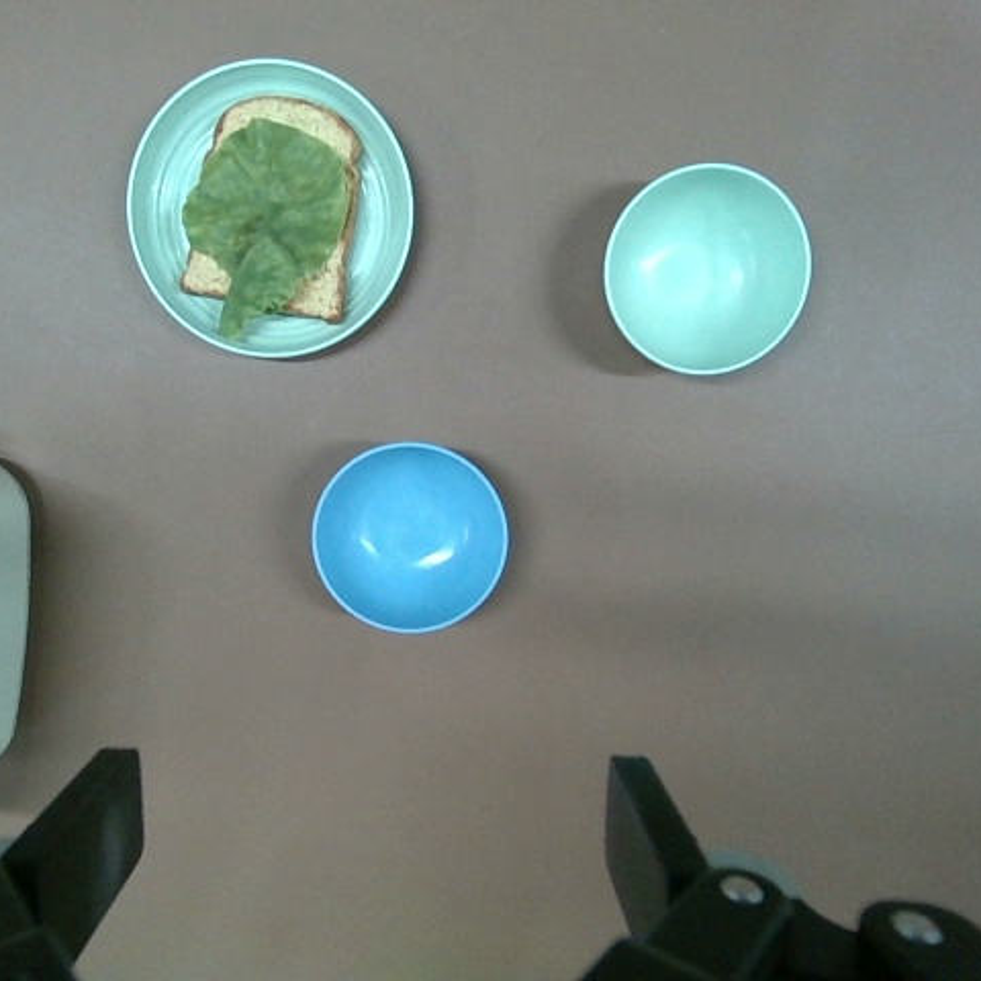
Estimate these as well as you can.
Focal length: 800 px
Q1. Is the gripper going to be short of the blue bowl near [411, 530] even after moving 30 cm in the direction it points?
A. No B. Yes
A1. B. Yes

